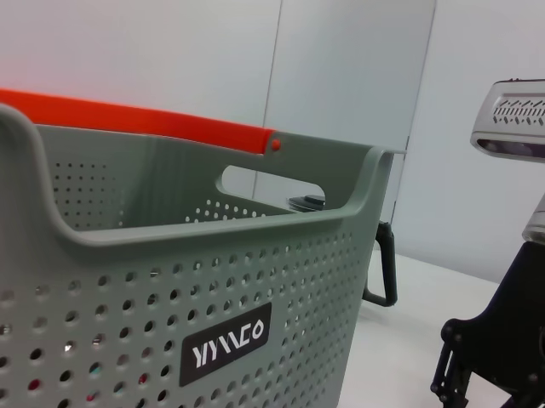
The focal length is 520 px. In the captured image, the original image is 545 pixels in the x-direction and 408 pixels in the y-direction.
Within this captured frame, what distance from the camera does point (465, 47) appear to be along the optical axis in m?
0.895

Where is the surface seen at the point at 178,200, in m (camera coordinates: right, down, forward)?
(-0.083, -0.007, 0.484)

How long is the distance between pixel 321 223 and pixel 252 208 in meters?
0.186

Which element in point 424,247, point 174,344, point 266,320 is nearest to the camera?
point 174,344

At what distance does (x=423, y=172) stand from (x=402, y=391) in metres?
0.583

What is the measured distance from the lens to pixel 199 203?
0.477 m

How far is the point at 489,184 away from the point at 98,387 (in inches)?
32.79

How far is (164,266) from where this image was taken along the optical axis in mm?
187

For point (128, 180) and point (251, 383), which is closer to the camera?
point (251, 383)

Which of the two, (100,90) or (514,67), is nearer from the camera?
(100,90)

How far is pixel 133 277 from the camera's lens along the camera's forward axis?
17.8 cm

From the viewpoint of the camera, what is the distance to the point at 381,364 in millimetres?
472

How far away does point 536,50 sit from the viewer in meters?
0.836

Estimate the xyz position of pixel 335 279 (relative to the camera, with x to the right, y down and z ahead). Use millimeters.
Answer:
(40, 42, 304)

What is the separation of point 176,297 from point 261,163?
0.257 meters

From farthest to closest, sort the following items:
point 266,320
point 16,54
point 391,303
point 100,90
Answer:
point 391,303
point 100,90
point 16,54
point 266,320

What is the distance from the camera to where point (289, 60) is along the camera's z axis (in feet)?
2.117

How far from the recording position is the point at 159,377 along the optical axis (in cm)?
19.8

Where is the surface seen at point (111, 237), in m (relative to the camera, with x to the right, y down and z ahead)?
(-0.048, 0.009, 0.161)

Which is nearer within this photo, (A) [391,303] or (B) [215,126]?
(B) [215,126]

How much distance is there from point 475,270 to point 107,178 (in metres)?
0.680

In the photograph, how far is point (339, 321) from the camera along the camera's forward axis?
0.324 meters

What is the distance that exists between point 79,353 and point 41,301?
0.081 ft
